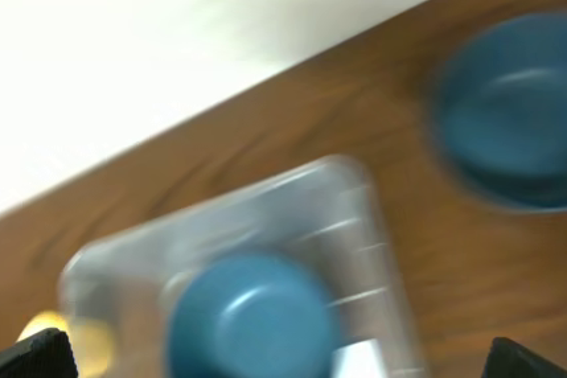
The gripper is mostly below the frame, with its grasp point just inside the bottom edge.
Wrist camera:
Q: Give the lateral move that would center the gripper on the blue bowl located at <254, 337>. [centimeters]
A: It's 1.9 centimetres to the left.
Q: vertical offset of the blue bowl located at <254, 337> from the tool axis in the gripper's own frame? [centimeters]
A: Move 20.4 centimetres down.
